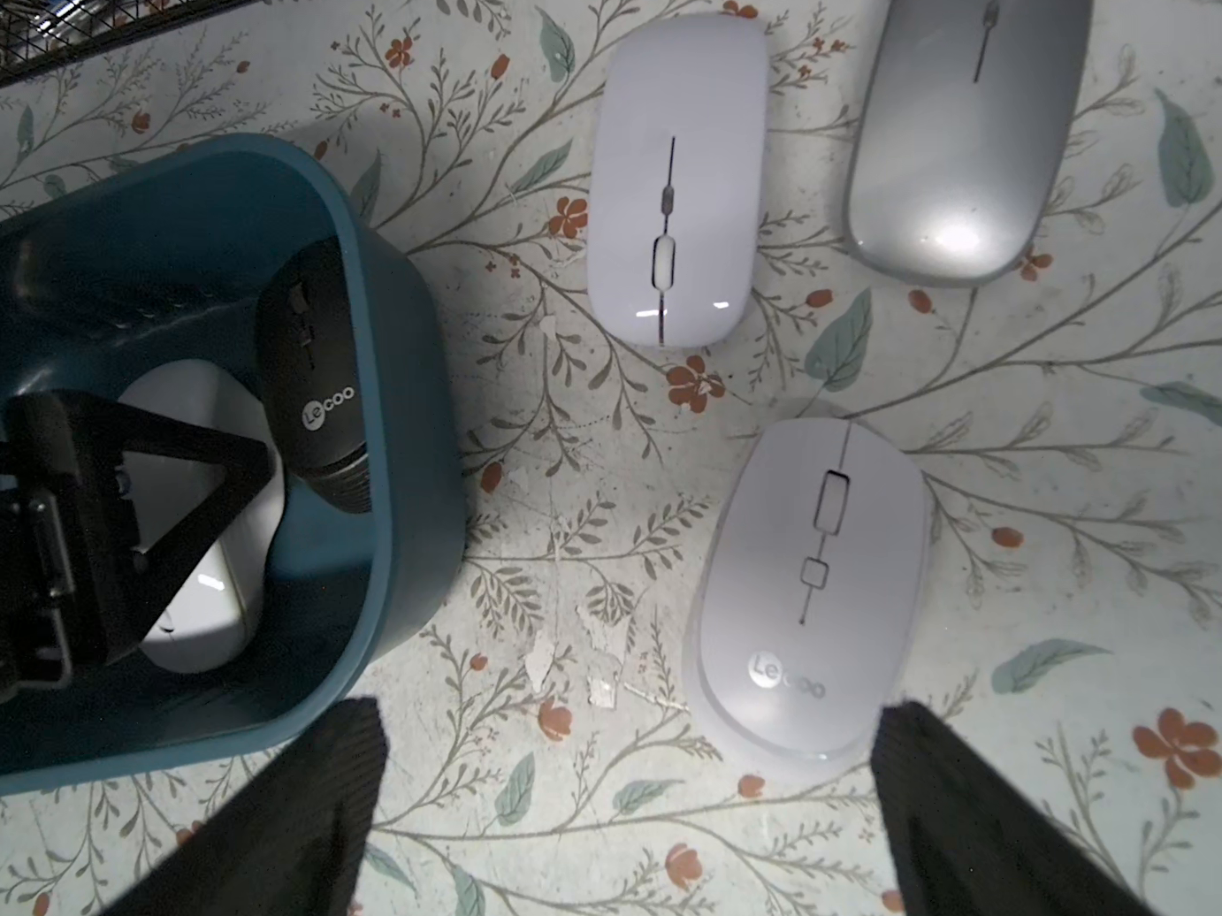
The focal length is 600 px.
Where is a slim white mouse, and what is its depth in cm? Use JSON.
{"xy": [798, 634], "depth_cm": 16.1}
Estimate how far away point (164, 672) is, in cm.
22.1
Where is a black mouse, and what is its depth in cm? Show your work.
Position in the image: (302, 321)
Opposite edges: (294, 255), (323, 498)
Apparent size = √((323 - 294)² + (498 - 255)²) = 245 px
Real size ≈ 8.0 cm
Distance = focal length · real size / apparent size = 600 · 8.0 / 245 = 19.6 cm
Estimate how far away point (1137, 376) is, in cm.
17.7
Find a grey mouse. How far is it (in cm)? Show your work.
Position in the image: (987, 30)
Opposite edges: (872, 78), (1069, 125)
Apparent size = √((1069 - 872)² + (125 - 78)²) = 203 px
Real size ≈ 5.7 cm
Distance = focal length · real size / apparent size = 600 · 5.7 / 203 = 16.8 cm
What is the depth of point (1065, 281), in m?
0.18
